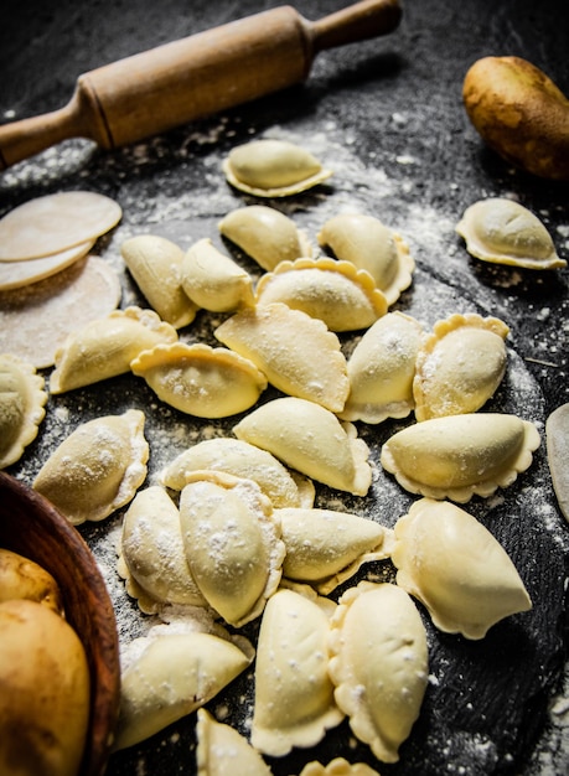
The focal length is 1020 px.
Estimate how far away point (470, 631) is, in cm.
43.5
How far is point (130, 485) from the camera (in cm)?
48.0
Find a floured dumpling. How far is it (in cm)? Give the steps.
Position in the image: (378, 665)
Edges: (373, 583), (386, 761)
Size in the image = √((386 − 373)² + (761 − 583)²) = 178 px
Actual size ≈ 7.3 cm
Distance from the camera = focal length × actual size / size in the image = 1020 × 7.3 / 178 = 41.8 cm
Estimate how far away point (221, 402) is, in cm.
49.6
